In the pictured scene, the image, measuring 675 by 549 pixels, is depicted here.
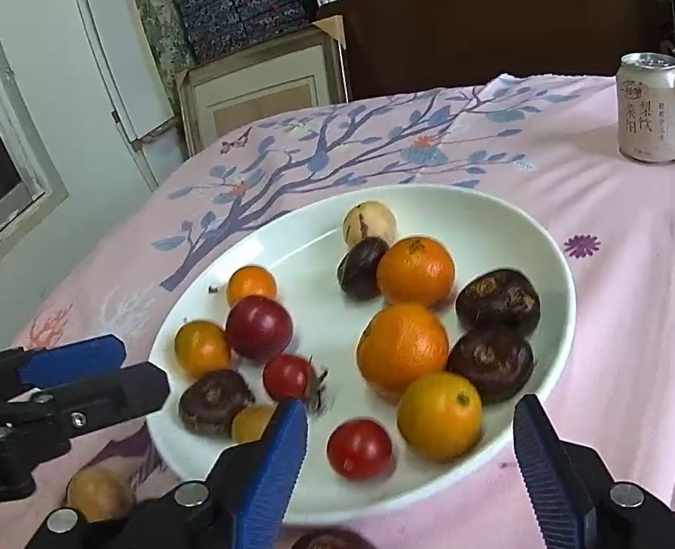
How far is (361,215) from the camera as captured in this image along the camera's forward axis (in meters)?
0.324

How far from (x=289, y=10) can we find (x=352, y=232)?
4.185 feet

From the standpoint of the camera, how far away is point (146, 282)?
441 mm

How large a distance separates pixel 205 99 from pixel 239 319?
4.562 feet

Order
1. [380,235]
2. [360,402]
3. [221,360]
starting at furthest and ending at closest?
[380,235] → [221,360] → [360,402]

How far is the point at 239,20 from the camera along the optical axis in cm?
139.7

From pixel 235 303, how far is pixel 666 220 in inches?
11.82

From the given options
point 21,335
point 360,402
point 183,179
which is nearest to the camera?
point 360,402

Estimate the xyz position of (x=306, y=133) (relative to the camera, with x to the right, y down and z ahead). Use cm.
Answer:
(-4.7, -19.5, 63.0)

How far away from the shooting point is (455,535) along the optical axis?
17.2 cm

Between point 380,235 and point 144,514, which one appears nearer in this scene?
point 144,514

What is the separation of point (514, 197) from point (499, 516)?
0.259 metres

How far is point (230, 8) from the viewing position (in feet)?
4.530

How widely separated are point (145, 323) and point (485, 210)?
11.57 inches

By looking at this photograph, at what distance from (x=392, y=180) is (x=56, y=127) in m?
1.264

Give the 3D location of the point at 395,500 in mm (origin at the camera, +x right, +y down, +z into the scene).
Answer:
(20, 85, 159)

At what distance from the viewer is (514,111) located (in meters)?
0.481

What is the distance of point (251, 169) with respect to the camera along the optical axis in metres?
0.603

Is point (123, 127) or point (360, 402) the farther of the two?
point (123, 127)

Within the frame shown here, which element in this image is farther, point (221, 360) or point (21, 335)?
point (21, 335)

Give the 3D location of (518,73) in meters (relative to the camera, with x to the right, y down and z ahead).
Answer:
(0.439, -0.514, 1.029)

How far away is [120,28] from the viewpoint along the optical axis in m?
1.295

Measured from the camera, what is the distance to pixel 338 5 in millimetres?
1154
